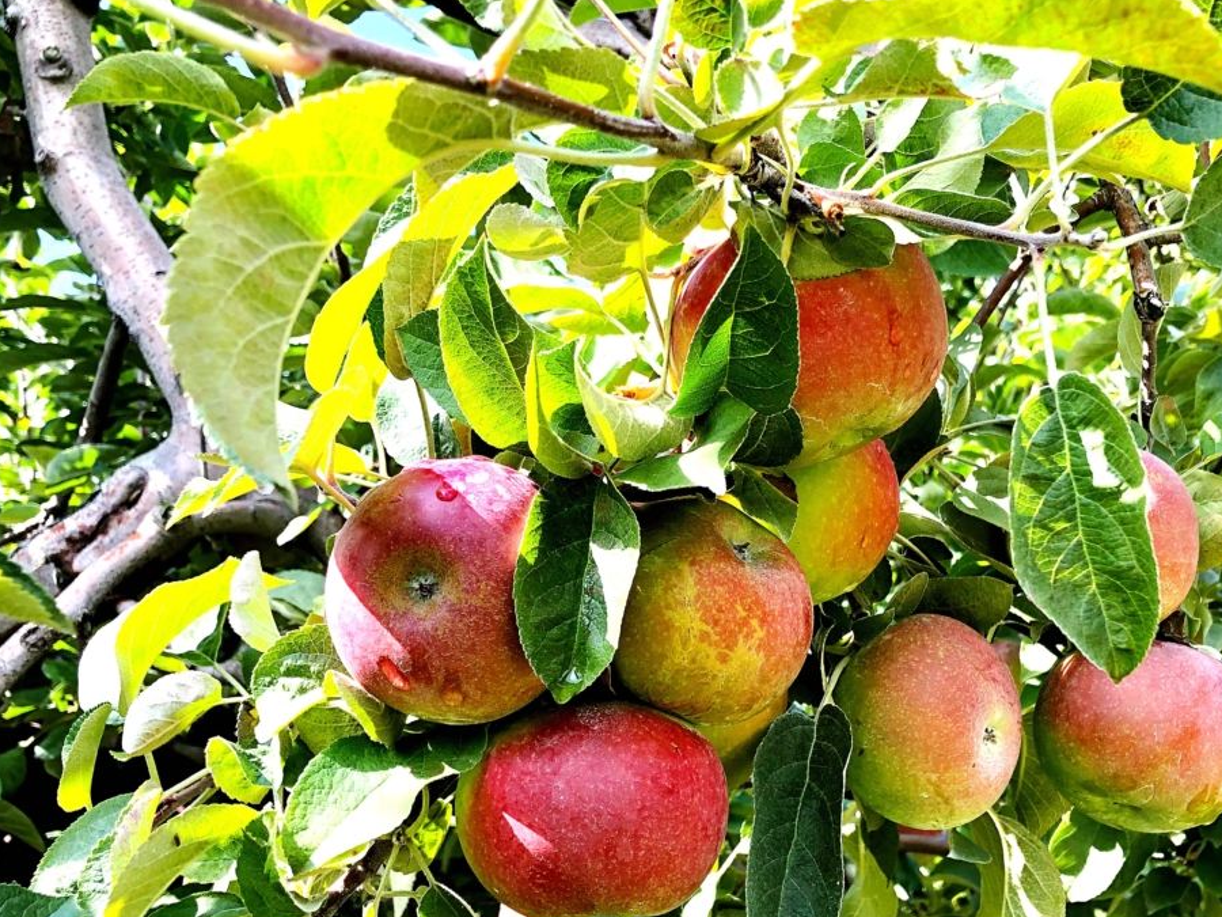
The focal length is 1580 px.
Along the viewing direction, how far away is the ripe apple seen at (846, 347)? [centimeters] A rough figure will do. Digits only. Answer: 45
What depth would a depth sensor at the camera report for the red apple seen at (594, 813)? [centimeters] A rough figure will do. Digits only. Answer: 42
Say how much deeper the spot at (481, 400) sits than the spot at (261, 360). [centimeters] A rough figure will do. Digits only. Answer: 11
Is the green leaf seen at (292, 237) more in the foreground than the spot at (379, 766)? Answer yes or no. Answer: Yes.
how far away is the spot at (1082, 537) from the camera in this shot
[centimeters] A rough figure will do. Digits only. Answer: 41
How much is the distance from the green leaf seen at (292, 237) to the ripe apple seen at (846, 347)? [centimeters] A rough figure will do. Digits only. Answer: 18
